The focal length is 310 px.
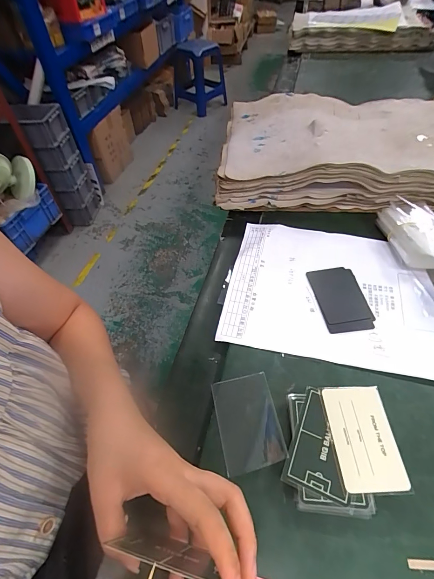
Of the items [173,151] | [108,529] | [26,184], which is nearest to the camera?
[108,529]

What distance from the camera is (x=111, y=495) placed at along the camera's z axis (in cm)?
22.2

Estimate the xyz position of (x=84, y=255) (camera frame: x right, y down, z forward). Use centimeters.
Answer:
(-66.3, -17.0, 157.2)

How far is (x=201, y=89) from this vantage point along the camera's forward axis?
8.237ft

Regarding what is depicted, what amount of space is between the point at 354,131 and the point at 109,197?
166.0cm

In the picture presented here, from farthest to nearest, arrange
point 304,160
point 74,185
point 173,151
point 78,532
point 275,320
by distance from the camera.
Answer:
point 173,151
point 74,185
point 304,160
point 275,320
point 78,532

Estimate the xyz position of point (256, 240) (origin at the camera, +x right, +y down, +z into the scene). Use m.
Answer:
(0.057, -0.071, 0.451)

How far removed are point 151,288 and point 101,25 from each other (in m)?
1.249

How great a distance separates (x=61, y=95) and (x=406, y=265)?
164.9 cm

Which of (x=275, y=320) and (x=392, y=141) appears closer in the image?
(x=275, y=320)

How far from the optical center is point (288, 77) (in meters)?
0.904

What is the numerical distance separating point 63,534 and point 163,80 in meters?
2.861

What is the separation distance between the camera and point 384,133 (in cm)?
51.3

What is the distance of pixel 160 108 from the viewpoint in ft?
8.114

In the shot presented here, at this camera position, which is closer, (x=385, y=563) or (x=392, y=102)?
(x=385, y=563)

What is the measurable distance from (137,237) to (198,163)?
2.805 feet

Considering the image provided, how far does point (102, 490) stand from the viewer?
224mm

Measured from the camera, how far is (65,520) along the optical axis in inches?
11.13

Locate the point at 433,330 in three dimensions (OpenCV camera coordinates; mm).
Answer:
(247, 46, 357)

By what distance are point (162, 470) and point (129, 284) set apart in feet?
4.238

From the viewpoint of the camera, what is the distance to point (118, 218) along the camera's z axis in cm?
177.3

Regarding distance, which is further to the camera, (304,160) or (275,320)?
(304,160)

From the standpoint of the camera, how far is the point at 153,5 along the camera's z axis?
6.295 feet
